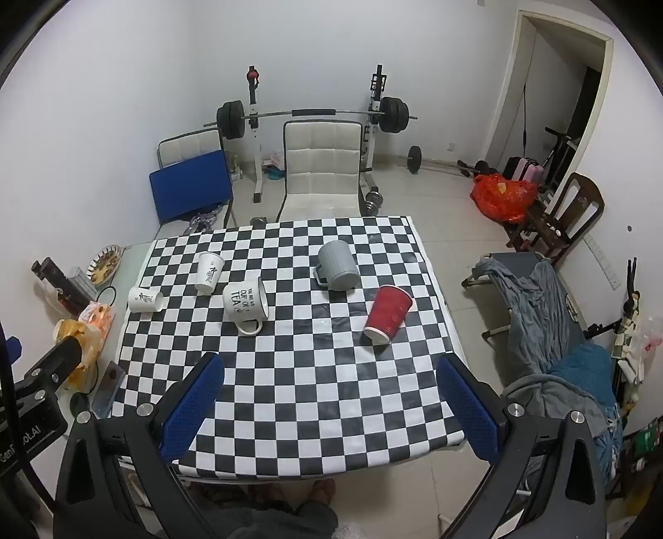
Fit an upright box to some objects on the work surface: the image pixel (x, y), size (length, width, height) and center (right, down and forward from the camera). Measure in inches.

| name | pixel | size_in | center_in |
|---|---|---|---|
| white mug | [244, 301] | [4.0, 3.8, 3.7] | [-7.3, 3.3, 21.8] |
| red paper cup | [390, 307] | [4.6, 3.1, 3.0] | [4.8, 4.2, 22.1] |
| gray mug | [337, 270] | [4.1, 3.5, 3.2] | [0.3, 0.0, 25.1] |
| white paper cup | [210, 265] | [3.6, 2.6, 2.7] | [-12.5, 0.5, 24.4] |

